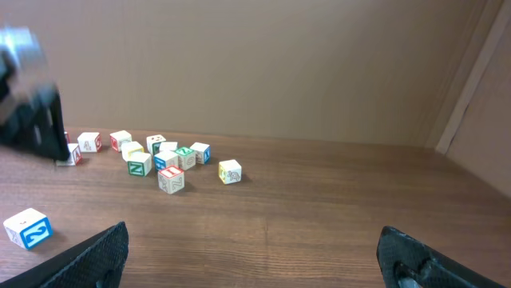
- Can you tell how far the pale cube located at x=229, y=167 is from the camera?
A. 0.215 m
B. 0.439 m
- B
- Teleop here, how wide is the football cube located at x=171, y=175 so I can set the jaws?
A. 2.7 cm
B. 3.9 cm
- B
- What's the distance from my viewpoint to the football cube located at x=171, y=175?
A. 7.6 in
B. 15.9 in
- B
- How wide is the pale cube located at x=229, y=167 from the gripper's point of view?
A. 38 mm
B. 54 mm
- A
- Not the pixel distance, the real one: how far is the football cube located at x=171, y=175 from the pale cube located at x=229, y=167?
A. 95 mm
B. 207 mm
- A
